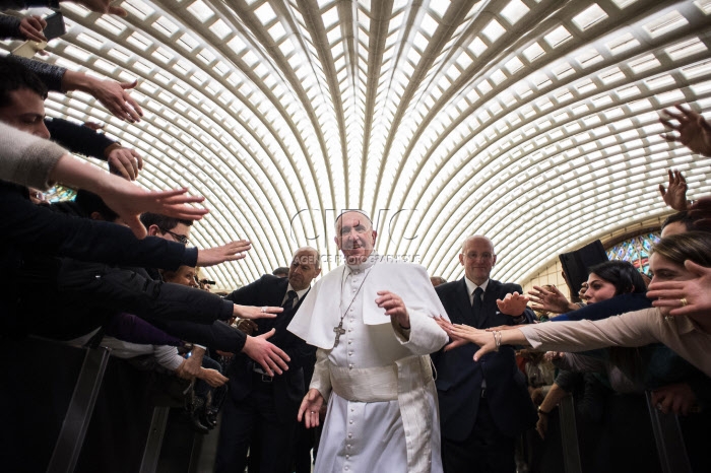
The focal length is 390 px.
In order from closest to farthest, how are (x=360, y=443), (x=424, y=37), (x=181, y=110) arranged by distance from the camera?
(x=360, y=443) → (x=424, y=37) → (x=181, y=110)

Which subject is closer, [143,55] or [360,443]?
[360,443]

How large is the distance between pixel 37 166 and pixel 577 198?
133ft

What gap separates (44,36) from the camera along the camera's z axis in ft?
11.2

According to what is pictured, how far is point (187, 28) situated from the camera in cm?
2109

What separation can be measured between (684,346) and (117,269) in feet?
10.0

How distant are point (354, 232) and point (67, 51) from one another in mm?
27489

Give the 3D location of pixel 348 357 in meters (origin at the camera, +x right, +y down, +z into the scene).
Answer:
(-0.05, 0.92, 2.98)

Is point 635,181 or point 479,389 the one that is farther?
point 635,181

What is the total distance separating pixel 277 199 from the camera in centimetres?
4122

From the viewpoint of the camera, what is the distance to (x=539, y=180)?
3350 cm

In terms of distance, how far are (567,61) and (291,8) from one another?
48.4 ft

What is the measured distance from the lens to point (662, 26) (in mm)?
17484

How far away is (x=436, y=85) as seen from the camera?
24.1 meters

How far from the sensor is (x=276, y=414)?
3709 mm

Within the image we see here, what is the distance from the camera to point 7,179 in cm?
146

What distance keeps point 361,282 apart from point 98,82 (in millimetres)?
2587

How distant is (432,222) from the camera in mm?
39688

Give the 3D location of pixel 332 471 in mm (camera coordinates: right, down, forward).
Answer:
(-158, 1625, 2715)

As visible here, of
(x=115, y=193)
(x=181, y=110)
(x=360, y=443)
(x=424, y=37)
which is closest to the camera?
(x=115, y=193)

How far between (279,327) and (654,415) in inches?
125

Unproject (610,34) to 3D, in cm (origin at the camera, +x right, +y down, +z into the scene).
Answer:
(1166, -925, 1794)

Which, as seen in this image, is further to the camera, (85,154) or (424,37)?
(424,37)
